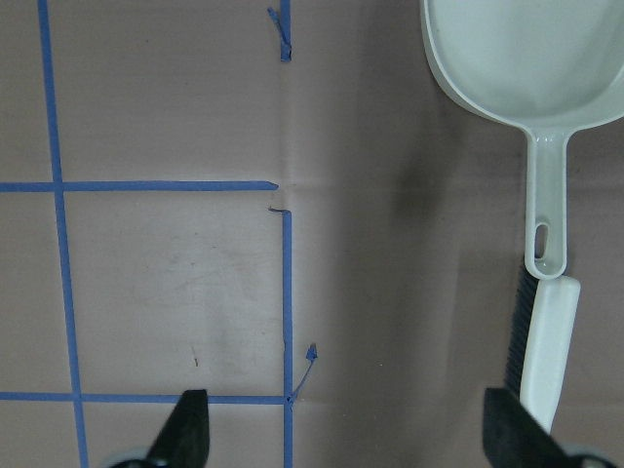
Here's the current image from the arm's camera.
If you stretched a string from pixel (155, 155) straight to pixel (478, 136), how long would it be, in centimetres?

Around 33.2 centimetres

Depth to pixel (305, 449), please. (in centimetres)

Around 51.7 centimetres

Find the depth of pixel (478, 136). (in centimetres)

Around 45.9 centimetres

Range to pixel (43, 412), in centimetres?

Around 51.9 centimetres

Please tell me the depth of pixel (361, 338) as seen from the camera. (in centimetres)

Around 49.4 centimetres

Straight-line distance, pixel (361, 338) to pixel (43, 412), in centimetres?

Around 37.6 centimetres

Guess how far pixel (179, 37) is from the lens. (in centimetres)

Around 45.1 centimetres

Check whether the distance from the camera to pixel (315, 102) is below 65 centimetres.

Yes

